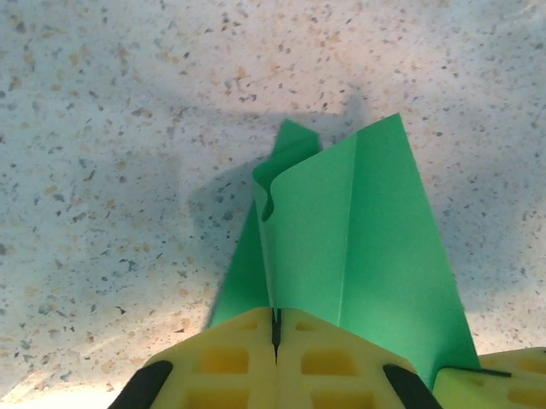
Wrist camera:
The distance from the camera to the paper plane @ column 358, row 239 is 13.6 centimeters.
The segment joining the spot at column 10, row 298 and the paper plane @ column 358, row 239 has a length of 12.1 centimeters.
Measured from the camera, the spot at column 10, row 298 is 9.9 centimeters away.
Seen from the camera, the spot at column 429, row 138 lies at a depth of 15.9 centimeters.
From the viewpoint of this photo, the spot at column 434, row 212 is 16.2 centimeters away.
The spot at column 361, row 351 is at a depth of 6.8 centimeters.
